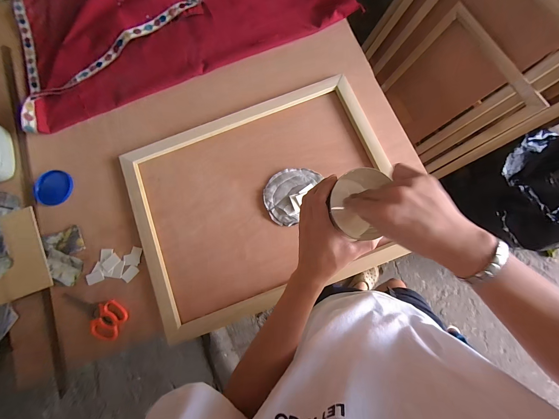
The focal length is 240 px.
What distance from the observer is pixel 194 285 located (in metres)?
0.59

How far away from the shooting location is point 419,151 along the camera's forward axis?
124.7 centimetres

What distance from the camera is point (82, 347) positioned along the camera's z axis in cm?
115.4

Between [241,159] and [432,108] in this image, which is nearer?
[241,159]

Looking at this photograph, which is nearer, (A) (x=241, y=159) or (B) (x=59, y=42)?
(A) (x=241, y=159)

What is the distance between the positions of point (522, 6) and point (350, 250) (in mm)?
1200

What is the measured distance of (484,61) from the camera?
3.167ft

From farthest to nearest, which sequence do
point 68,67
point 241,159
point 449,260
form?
point 68,67, point 241,159, point 449,260

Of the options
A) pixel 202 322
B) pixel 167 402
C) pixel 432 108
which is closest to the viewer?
pixel 167 402

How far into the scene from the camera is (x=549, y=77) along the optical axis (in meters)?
0.81

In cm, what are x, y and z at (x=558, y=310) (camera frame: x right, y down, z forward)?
(26.9, 9.7, 22.8)

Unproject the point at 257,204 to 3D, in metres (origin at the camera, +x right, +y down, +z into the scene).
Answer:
(-0.057, -0.012, 0.624)

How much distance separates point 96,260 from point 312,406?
633 millimetres

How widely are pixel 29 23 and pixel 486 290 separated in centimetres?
137.5

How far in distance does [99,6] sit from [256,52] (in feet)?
1.77

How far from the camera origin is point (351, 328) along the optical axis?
384 mm

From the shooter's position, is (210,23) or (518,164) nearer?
(210,23)

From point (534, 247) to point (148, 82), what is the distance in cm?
161.0

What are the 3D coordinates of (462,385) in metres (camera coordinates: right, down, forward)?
(0.212, 0.203, 0.274)

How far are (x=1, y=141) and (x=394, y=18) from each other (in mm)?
1584

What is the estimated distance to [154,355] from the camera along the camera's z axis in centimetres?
129.1

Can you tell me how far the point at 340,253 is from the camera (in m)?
0.34

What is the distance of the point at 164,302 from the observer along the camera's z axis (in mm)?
570
